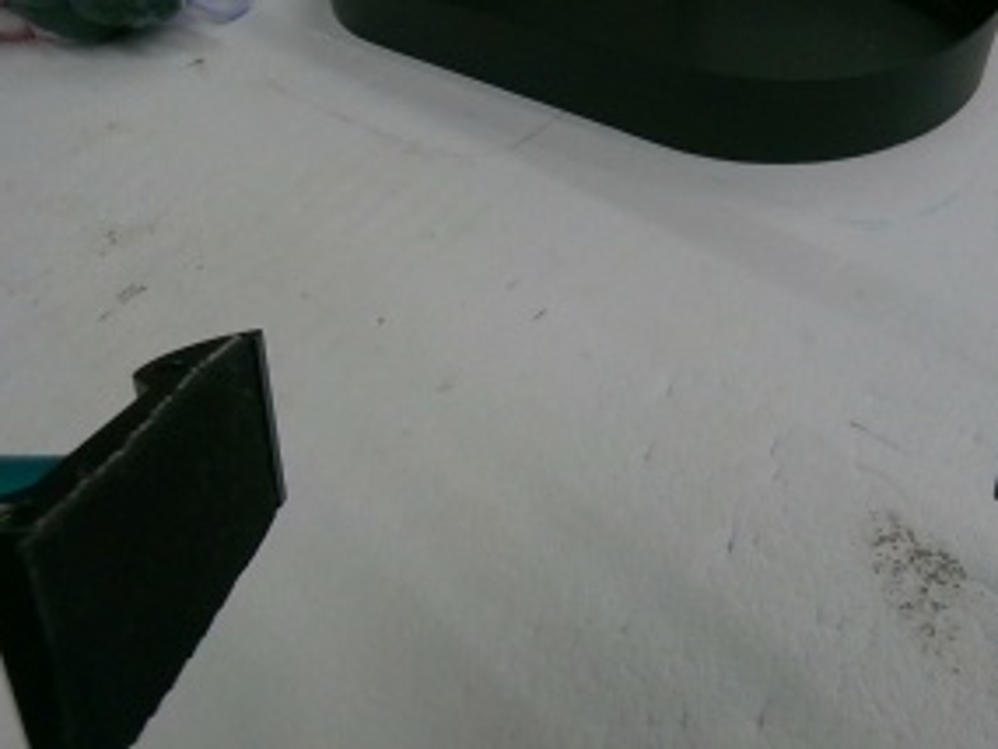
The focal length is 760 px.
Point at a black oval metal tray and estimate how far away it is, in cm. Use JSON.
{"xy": [866, 110], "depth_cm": 22.8}
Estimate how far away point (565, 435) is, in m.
0.18
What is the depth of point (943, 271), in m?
0.20
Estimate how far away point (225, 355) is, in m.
0.08
